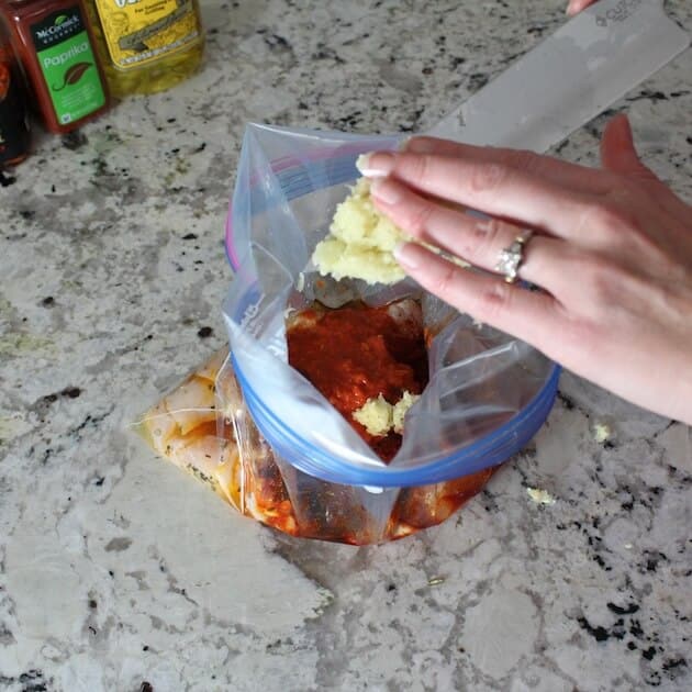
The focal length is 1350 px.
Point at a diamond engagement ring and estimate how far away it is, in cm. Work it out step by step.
Pixel: (513, 257)
Opposite edges: (504, 279), (526, 230)
Size in pixels = sqrt((526 - 504)^2 + (279 - 230)^2) = 54 px
True size ≈ 2.1 cm
Distance = focal length * true size / size in pixels = 1350 * 2.1 / 54 = 52.5 cm
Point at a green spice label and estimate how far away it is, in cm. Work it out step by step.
Pixel: (68, 65)
Opposite edges: (55, 12), (81, 118)
Size in pixels = sqrt((81 - 55)^2 + (118 - 12)^2) = 109 px
True size ≈ 5.9 cm
Distance = focal length * true size / size in pixels = 1350 * 5.9 / 109 = 73.1 cm
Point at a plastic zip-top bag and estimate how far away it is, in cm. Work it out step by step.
Pixel: (290, 283)
Opposite edges: (237, 178), (471, 471)
Size in pixels = sqrt((471 - 237)^2 + (471 - 178)^2) = 375 px
True size ≈ 16.1 cm
Distance = focal length * true size / size in pixels = 1350 * 16.1 / 375 = 58.0 cm
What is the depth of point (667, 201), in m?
0.55
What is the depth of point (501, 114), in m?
0.65
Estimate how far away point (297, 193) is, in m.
0.64
